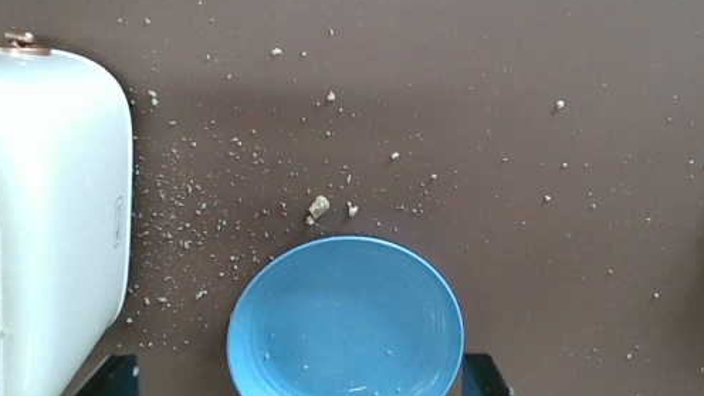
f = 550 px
The separation between the fingertips and the toaster at [0, 237] measures 19.1 centimeters.
The straight-line distance between the gripper tips and the blue plate at [347, 339] is 32.5 centimeters.
